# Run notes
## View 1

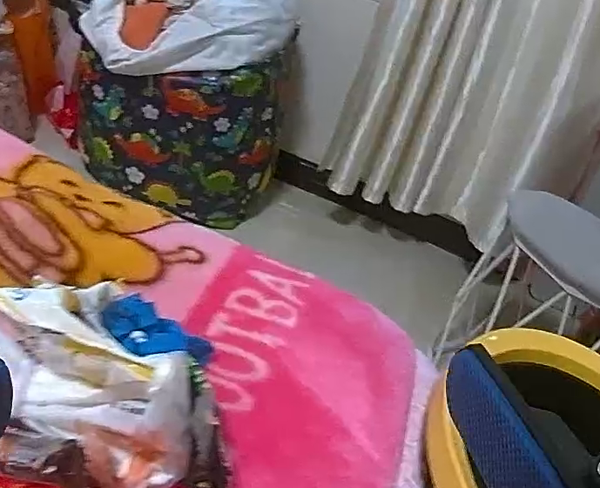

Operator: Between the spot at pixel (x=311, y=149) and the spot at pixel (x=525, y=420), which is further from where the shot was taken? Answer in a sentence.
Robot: The spot at pixel (x=311, y=149), it's more distant.
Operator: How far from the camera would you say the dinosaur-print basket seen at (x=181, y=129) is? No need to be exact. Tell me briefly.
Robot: Approximately 115 centimetres.
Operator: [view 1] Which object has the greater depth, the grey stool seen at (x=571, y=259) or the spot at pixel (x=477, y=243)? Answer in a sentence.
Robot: The spot at pixel (x=477, y=243) is the farther one.
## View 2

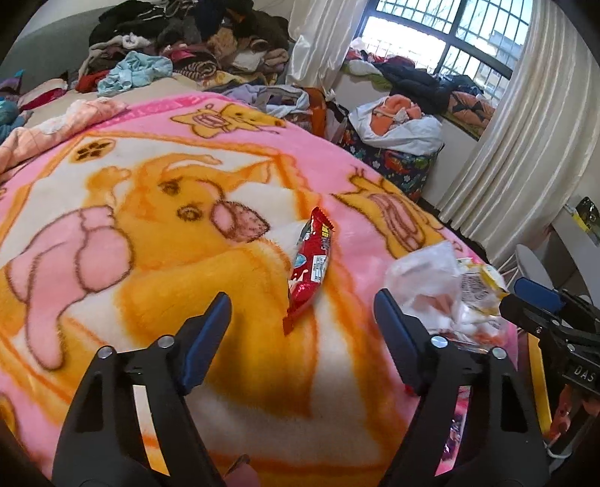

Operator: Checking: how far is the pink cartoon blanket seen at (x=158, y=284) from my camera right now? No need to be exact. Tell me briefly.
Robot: Maybe 13 centimetres.
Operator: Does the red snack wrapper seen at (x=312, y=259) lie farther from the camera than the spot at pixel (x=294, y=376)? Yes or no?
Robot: yes
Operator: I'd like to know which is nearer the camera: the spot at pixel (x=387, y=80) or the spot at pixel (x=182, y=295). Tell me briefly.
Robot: Closer: the spot at pixel (x=182, y=295)
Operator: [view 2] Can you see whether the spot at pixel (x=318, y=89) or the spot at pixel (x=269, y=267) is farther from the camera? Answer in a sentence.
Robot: It's the spot at pixel (x=318, y=89).
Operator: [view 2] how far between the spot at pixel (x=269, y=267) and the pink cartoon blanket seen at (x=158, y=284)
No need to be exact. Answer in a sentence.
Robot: It's about 8 centimetres.
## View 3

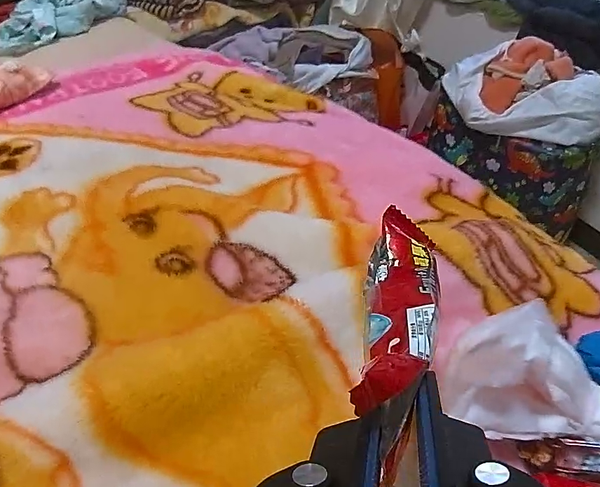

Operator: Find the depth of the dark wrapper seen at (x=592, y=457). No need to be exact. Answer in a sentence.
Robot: I'd say 15 centimetres.
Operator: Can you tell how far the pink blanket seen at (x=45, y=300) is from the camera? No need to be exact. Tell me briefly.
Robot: About 23 centimetres from the camera.
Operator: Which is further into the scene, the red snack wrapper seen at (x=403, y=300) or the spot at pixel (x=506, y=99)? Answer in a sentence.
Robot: The spot at pixel (x=506, y=99) is the more distant one.
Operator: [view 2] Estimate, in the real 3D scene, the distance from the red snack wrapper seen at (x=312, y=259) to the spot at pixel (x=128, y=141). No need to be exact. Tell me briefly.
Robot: About 35 centimetres apart.
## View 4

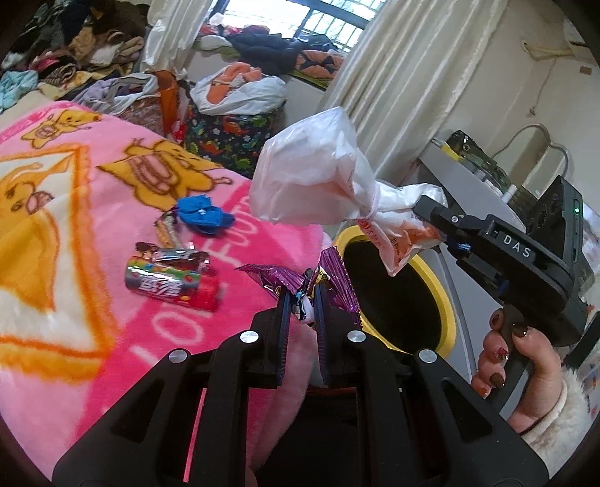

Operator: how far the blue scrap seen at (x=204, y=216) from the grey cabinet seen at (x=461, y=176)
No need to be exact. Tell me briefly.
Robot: ~102 centimetres
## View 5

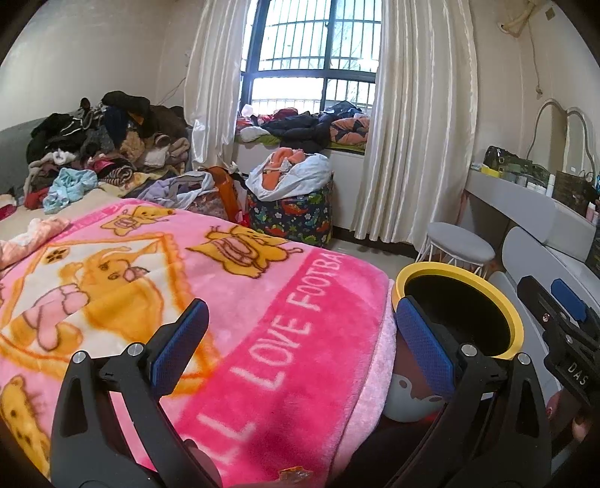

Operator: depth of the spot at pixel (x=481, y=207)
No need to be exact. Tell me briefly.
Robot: 116 centimetres, roughly.
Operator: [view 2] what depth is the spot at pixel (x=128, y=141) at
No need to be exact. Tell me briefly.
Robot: 27 centimetres, roughly.
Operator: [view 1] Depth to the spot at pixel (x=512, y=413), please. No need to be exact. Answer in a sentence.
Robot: The depth is 9 centimetres.
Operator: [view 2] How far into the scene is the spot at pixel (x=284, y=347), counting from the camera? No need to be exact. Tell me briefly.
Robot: Approximately 13 centimetres.
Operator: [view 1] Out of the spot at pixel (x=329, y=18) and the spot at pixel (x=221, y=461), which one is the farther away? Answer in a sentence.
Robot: The spot at pixel (x=329, y=18) is more distant.
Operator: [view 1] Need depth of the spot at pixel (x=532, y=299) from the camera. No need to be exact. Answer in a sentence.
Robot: It's roughly 156 centimetres from the lens.
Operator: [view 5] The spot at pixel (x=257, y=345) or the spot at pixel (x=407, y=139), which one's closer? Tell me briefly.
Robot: Going with the spot at pixel (x=257, y=345).
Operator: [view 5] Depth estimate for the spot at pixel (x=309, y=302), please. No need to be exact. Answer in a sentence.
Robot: Its depth is about 33 centimetres.
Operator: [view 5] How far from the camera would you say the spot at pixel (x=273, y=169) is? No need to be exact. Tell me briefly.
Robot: Depth: 125 centimetres.
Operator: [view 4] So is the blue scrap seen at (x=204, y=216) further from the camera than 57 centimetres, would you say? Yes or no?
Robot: no
